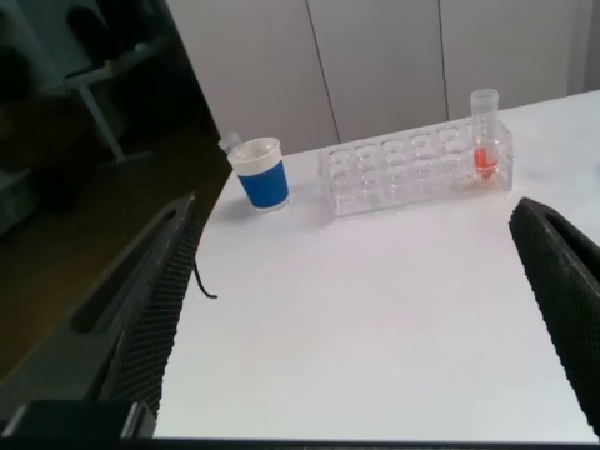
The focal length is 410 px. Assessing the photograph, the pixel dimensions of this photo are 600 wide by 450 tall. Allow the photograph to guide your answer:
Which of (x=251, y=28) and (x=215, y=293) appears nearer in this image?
(x=215, y=293)

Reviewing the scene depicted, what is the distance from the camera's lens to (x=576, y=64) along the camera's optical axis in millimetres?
1027

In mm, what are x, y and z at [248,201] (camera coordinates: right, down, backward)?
(-82, -37, -652)

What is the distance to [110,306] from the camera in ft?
0.274

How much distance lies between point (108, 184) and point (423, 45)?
2.662 metres

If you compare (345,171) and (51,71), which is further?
(51,71)

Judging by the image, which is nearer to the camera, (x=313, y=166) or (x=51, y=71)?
(x=313, y=166)

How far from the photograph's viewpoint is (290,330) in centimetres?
40.8

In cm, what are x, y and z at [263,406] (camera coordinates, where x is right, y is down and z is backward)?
(-3.1, 15.5, -34.6)

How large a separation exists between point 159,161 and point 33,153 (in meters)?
1.000

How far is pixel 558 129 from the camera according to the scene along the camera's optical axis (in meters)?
0.573

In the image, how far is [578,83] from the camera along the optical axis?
104.8 centimetres

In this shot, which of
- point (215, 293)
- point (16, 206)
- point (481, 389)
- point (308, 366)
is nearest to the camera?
point (481, 389)

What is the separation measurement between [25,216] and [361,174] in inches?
132.62

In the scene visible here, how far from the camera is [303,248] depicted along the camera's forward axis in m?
0.513

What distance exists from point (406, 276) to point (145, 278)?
36.5 cm

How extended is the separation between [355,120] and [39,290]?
73.84 inches

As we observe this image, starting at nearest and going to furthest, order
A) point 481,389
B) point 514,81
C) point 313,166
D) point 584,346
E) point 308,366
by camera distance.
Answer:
point 584,346 < point 481,389 < point 308,366 < point 313,166 < point 514,81

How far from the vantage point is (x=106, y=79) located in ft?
11.721

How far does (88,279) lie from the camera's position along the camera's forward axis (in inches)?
83.44

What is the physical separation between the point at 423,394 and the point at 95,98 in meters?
3.937

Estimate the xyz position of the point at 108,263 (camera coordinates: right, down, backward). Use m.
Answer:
(-1.024, 0.204, -2.209)

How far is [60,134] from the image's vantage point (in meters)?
3.337
